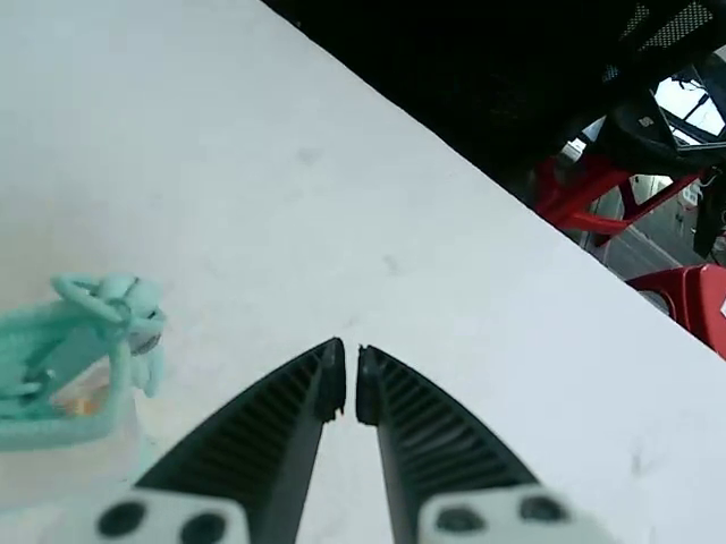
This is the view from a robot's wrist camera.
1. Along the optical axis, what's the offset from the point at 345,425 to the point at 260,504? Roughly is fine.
approx. -27 cm
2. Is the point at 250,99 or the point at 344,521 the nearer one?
the point at 344,521
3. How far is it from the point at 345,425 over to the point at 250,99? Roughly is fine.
approx. 27 cm
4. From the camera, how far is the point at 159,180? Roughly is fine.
approx. 36 cm
